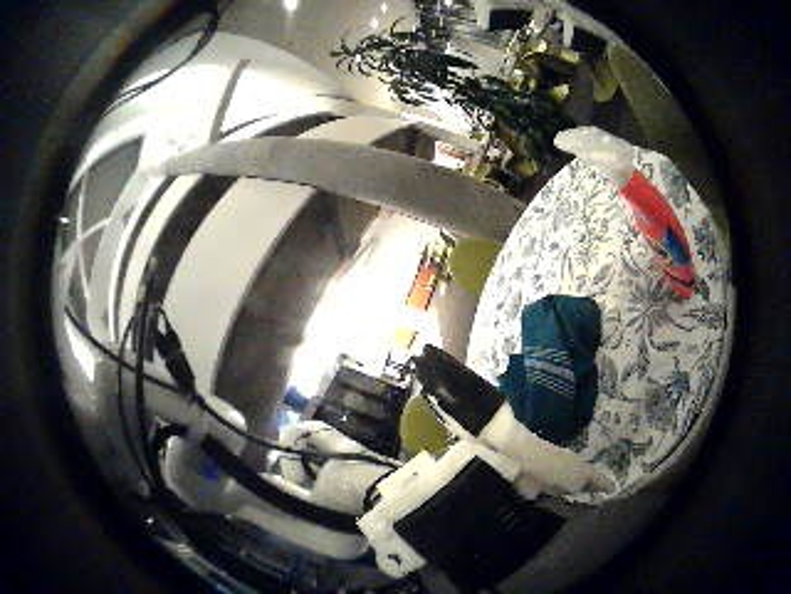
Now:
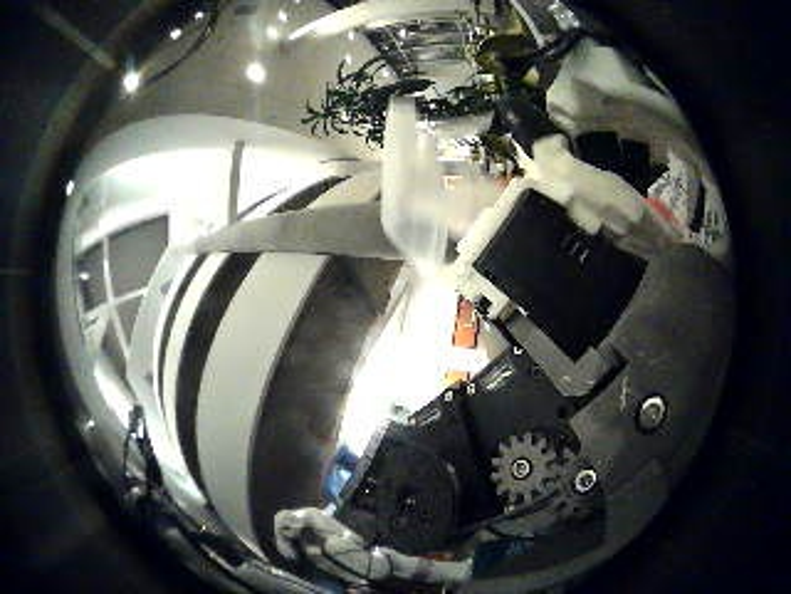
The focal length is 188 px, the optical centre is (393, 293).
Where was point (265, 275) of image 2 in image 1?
[243, 200]
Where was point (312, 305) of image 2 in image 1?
[291, 236]
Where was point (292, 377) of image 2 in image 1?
[260, 307]
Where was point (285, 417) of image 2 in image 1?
[248, 348]
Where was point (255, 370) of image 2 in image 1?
[225, 296]
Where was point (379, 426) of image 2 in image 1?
[330, 368]
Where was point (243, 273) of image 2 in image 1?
[217, 194]
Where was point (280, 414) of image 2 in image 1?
[244, 345]
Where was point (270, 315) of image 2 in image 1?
[245, 240]
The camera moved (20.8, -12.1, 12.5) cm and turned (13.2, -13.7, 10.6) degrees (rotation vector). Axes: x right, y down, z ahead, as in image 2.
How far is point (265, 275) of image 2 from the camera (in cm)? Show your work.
Match in image 1: (243, 200)
Lens distortion: too large to triangulate
Estimated depth ≈ 217.2 cm
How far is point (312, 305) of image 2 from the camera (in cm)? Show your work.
Match in image 1: (291, 236)
Lens distortion: too large to triangulate
Estimated depth ≈ 194.2 cm
